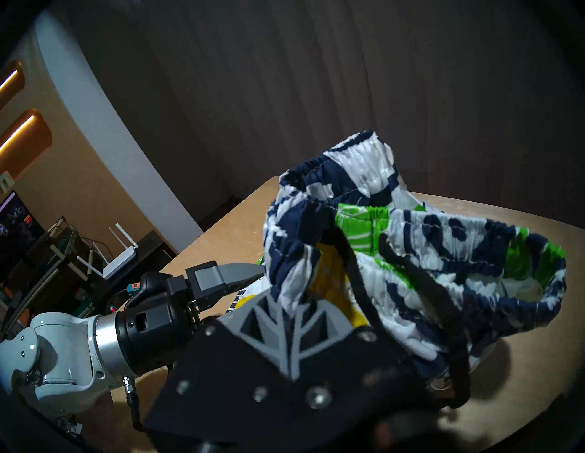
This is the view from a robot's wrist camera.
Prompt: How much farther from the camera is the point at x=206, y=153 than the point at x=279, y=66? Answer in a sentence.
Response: Depth-wise, the point at x=206, y=153 exceeds the point at x=279, y=66 by 1.19 meters.

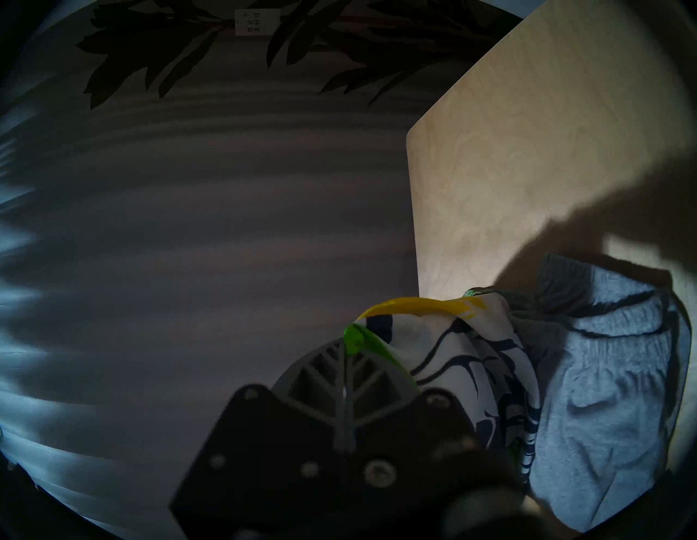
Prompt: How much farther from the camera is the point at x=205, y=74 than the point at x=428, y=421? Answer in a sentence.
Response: Depth-wise, the point at x=205, y=74 exceeds the point at x=428, y=421 by 0.76 meters.

